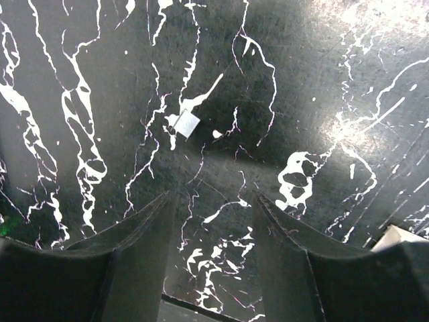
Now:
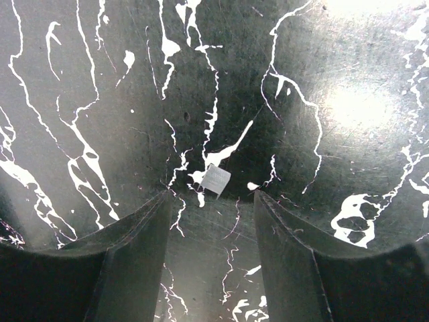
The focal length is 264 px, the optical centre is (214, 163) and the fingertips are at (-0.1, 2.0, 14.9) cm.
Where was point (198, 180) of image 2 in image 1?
[172, 123]
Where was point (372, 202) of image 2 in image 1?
[311, 161]
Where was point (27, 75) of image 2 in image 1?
[40, 6]
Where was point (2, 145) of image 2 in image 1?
[5, 69]
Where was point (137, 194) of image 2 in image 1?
[119, 132]
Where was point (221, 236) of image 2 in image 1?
[185, 180]
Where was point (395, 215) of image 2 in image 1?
[328, 175]
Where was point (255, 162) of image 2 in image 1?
[221, 111]
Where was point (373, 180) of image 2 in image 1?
[313, 140]
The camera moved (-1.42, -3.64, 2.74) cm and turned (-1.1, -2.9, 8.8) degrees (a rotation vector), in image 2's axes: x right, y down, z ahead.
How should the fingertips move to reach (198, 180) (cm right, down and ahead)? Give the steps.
In image 1: (172, 123)
Lens distortion: small
Corrected for the turn = (172, 123) rotated by (1.1, 2.9, -8.8) degrees = (179, 124)
Shift in y = 124 - 180 = -56 px
Pixels from centre = 124 - 163 = -39 px
Depth = (focal length × move down - pixels from centre × move ahead) / shift = (264 × (-3.64) - (-39) × 2.74) / (-56) = (-960.96 - (-106.86)) / (-56) = -854.1 / (-56) = 15.3 cm
Right of the camera = (x - centre x) × depth / focal length = (198 - 214) × 15.3 / 264 = -0.9 cm
Down from the camera = (y - centre y) × depth / focal length = (180 - 163) × 15.3 / 264 = 1.0 cm
From the fingertips = (right, down, depth) - fingertips = (-0.9, 1.0, 15.3) - (-0.1, 2.0, 14.9) = (-0.8, -1.0, 0.4) cm
If I closed now, would that point be between the fingertips? maybe
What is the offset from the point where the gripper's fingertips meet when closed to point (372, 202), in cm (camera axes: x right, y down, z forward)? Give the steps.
In image 1: (311, 161)
Lens distortion: small
Corrected for the turn = (311, 161) rotated by (1.1, 2.9, -8.8) degrees = (325, 140)
Shift in y = 140 - 202 = -62 px
Pixels from centre = 140 - 163 = -23 px
Depth = (focal length × move down - pixels from centre × move ahead) / shift = (264 × (-3.64) - (-23) × 2.74) / (-62) = (-960.96 - (-63.02)) / (-62) = -897.94 / (-62) = 14.5 cm
Right of the camera = (x - centre x) × depth / focal length = (372 - 214) × 14.5 / 264 = 8.7 cm
Down from the camera = (y - centre y) × depth / focal length = (202 - 163) × 14.5 / 264 = 2.1 cm
From the fingertips = (right, down, depth) - fingertips = (8.7, 2.1, 14.5) - (-0.1, 2.0, 14.9) = (8.8, 0.1, -0.4) cm
If I closed now, would that point be between the fingertips? no
